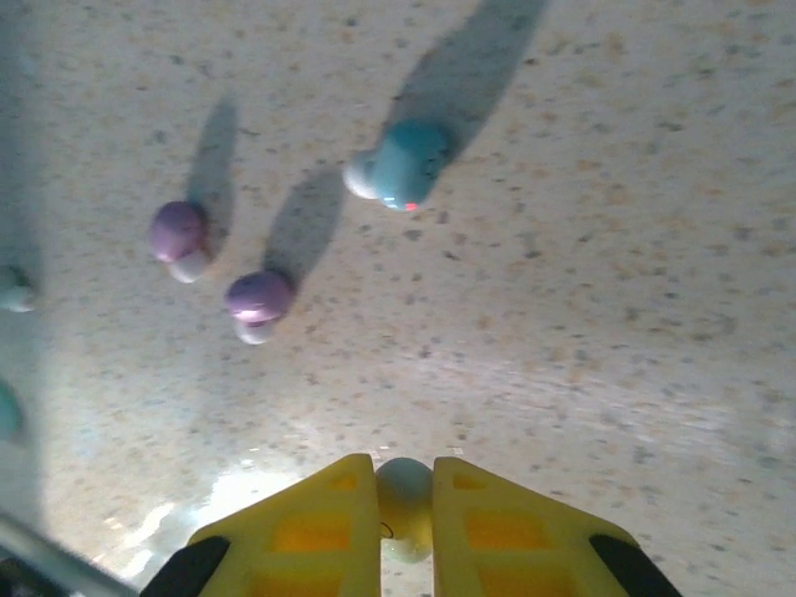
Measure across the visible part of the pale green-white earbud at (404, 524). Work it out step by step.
Actual size ~ 1.8 cm
Edges: (404, 458), (404, 560)
Size in the image = 560 - 458 = 102 px
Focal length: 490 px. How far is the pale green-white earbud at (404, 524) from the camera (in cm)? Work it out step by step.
Depth = focal length * actual size / size in the image = 490 * 1.8 / 102 = 8.6 cm
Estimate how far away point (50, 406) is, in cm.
26.4
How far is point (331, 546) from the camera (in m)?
0.072
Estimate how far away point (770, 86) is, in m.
0.088
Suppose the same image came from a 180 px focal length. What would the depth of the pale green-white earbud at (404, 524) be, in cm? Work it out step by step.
Depth = focal length * actual size / size in the image = 180 * 1.8 / 102 = 3.2 cm
